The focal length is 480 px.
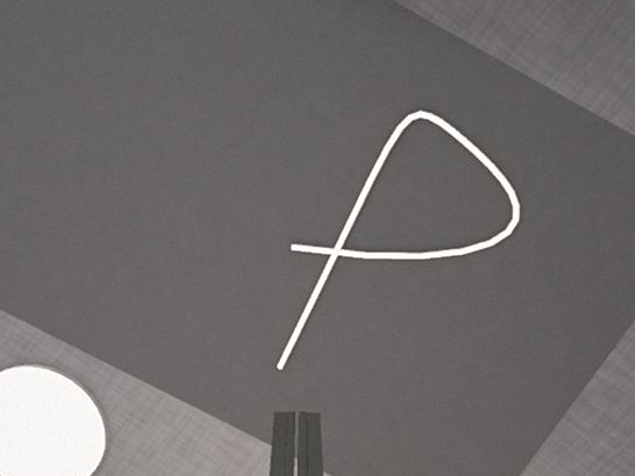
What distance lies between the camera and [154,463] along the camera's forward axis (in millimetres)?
348

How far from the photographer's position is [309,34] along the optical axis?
29.0 centimetres

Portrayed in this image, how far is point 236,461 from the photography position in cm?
34.6

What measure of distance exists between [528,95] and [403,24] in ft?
0.281

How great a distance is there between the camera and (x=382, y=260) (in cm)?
31.5

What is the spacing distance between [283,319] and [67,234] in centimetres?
15.5

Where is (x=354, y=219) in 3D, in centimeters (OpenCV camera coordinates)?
(2.3, -1.2, 30.7)

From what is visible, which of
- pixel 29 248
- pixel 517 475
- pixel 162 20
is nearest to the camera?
pixel 162 20

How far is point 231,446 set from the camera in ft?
1.127

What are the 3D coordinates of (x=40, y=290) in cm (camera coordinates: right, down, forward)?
(-19.0, 3.6, 32.3)

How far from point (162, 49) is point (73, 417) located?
26.1 centimetres

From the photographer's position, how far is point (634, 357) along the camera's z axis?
1.066ft

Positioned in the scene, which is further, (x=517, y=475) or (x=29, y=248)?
(x=517, y=475)

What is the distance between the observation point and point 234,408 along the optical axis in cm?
33.7

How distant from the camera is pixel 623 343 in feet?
1.060

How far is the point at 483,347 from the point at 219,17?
269mm
